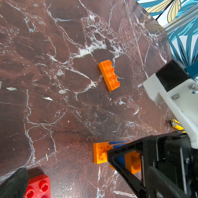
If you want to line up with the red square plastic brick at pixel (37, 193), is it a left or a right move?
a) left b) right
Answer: a) left
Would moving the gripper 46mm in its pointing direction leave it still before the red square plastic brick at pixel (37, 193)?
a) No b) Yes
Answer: a) No
